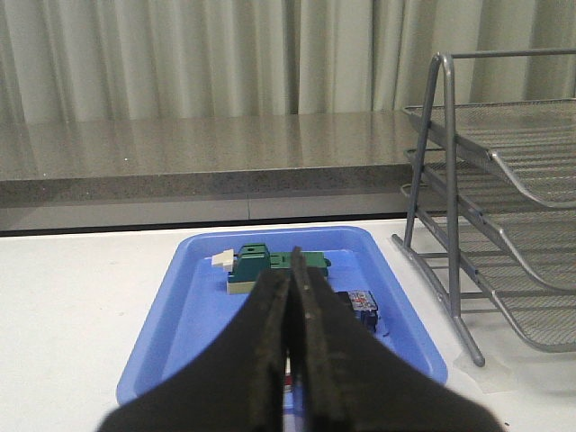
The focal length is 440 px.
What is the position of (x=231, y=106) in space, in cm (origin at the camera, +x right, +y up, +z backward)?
(-15.0, 23.6, -116.3)

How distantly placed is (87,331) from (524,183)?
44.4 cm

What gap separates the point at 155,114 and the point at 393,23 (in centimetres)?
66.5

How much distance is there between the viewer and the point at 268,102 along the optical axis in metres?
1.175

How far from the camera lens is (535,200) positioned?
13.19 inches

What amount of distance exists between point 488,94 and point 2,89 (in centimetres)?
127.6

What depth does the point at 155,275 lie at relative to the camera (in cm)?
58.2

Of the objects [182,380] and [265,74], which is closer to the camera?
[182,380]

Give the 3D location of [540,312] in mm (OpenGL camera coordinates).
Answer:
(255, -118, -452)

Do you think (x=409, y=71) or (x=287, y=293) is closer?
(x=287, y=293)

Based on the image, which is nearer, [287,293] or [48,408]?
[287,293]

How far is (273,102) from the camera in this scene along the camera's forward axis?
3.833 feet

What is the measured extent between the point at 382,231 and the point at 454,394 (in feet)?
2.081

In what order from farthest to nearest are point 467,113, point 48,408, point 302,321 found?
point 467,113 → point 48,408 → point 302,321

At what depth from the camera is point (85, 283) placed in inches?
22.48

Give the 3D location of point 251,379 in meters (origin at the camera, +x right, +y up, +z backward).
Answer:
(-0.006, -0.028, -0.067)

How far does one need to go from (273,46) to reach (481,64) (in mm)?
539

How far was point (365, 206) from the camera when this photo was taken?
726 millimetres

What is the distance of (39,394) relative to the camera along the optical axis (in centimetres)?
38.9

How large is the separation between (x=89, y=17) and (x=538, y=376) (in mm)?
1200

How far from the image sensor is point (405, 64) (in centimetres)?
113.3

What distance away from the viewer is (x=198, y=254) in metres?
0.605

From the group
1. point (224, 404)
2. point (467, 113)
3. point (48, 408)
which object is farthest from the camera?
point (467, 113)
